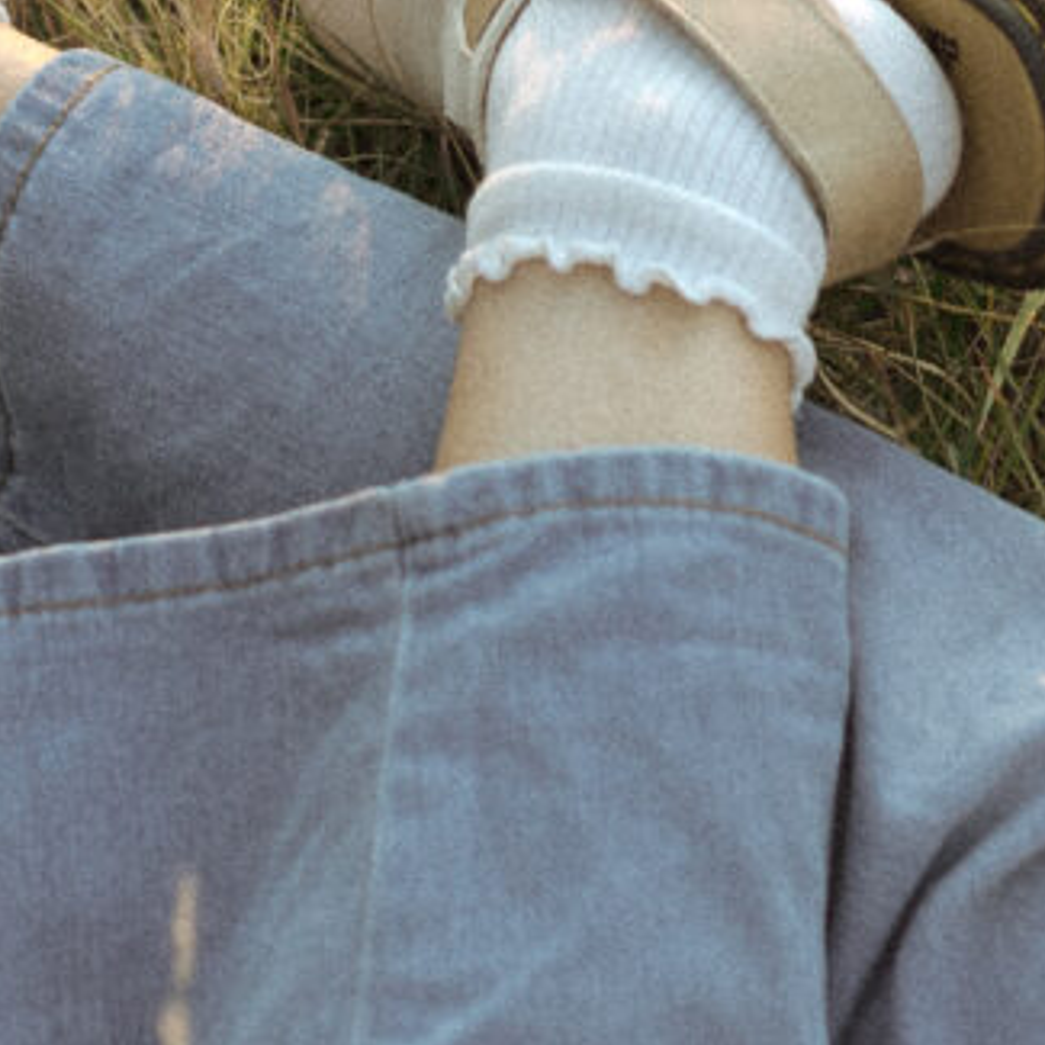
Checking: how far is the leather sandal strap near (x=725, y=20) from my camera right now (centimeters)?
82.8 cm
